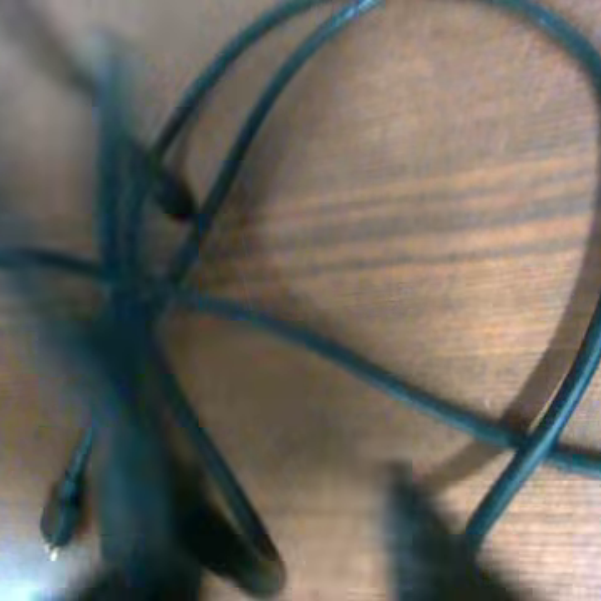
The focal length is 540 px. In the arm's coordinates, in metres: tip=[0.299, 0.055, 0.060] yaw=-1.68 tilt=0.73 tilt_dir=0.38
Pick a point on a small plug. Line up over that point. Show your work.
Small plug: pixel (59, 508)
Going straight down, the gripper lands at: (396, 461)
Offset right in the picture ≈ -0.120 m
Offset up in the picture ≈ -0.020 m
Picture right, in the arm's axes = (cos(yaw), sin(yaw)) = (cos(-1.68), sin(-1.68)) = (-0.109, -0.994)
Picture up, in the arm's axes = (-sin(yaw), cos(yaw)) = (0.994, -0.109)
Move = offset right × picture right + offset up × picture up = -0.120 × (-0.109, -0.994) + (-0.020) × (0.994, -0.109) = (-0.007, 0.121) m
New position = tip + move = (0.299, 0.055) + (-0.007, 0.121) = (0.292, 0.176) m
Distance to move = √((-0.007)² + 0.121²) = 0.121 m
Lined up before moving (within 0.02 m)? 0.121 ≥ 0.02, so no
